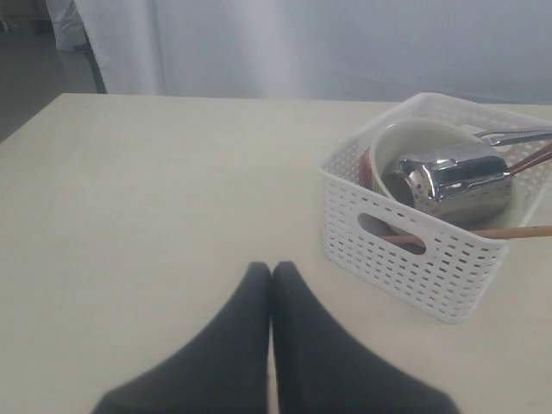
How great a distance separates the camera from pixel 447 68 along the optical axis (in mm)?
921

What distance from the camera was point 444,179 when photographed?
320 millimetres

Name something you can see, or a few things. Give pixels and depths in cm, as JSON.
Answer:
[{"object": "matte tabletop", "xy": [130, 191], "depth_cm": 49.8}]

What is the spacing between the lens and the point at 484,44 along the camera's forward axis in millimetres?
887

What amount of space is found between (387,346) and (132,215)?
29.0cm

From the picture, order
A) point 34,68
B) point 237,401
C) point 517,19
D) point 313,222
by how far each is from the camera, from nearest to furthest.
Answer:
point 237,401, point 313,222, point 517,19, point 34,68

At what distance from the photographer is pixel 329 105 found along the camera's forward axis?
0.733 metres

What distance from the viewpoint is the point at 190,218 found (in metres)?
0.454

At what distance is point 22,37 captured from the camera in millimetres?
3071

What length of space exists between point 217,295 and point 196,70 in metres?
0.650

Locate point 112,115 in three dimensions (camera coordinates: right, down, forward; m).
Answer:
(-0.260, -0.116, 0.683)

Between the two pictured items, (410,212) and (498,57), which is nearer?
(410,212)

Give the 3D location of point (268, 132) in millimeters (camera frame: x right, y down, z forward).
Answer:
(-10, -83, 636)

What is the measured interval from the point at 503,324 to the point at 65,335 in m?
0.337

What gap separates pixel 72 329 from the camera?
33.3 centimetres

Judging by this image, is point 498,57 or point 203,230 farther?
point 498,57

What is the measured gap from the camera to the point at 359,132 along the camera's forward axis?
0.383 m

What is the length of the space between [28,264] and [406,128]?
36.2 centimetres
